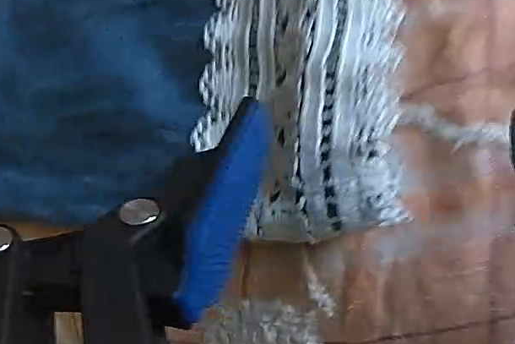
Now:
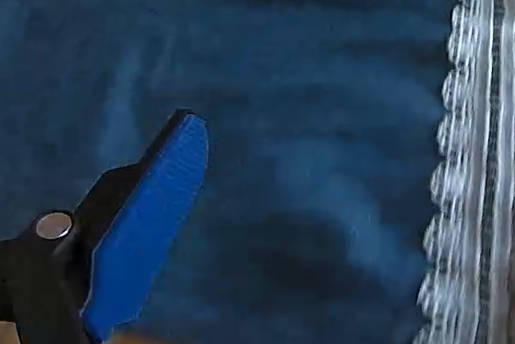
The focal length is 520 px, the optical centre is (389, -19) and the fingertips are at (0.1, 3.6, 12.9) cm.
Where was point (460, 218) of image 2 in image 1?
[231, 61]
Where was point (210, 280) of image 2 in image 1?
[49, 154]
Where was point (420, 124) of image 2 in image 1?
out of view
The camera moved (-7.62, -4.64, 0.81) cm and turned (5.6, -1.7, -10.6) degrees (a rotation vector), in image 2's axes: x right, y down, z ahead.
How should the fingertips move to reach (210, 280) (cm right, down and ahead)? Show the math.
Match in image 1: (49, 154)
Lens distortion: too large to triangulate
Estimated depth ≈ 15.1 cm
Right of the camera ≈ -6.2 cm
Down from the camera ≈ 10.3 cm
From the fingertips = (right, down, depth) - fingertips = (-6.2, 10.3, 15.1) - (0.1, 3.6, 12.9) = (-6.3, 6.7, 2.2) cm
Between the fingers? no
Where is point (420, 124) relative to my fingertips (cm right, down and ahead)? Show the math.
Match in image 1: out of view, so can't triangulate
Estimated depth ≈ 18.1 cm
Right of the camera = (x - centre x) * depth / focal length = (420 - 389) * 18.1 / 520 = 1.1 cm
Down from the camera = (y - centre y) * depth / focal length = (124 - (-19)) * 18.1 / 520 = 5.0 cm
From the fingertips = (right, down, depth) - fingertips = (1.1, 5.0, 18.1) - (0.1, 3.6, 12.9) = (1.0, 1.4, 5.2) cm
Between the fingers? no
